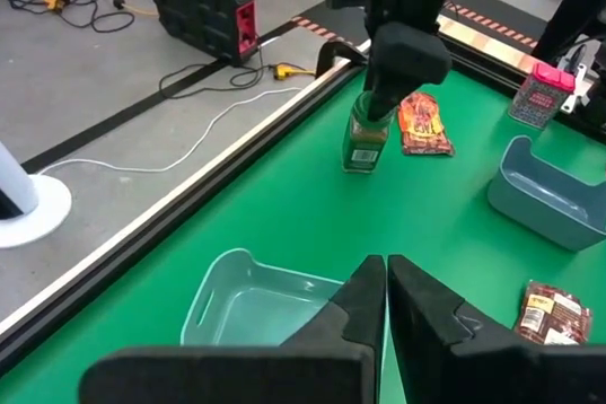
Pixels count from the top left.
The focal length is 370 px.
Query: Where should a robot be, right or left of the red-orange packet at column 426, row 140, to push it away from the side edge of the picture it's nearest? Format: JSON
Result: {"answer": "right"}
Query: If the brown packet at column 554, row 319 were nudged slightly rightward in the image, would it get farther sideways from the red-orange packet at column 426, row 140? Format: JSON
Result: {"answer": "yes"}
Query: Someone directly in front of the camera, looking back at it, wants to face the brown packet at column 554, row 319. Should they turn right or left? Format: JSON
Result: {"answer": "left"}
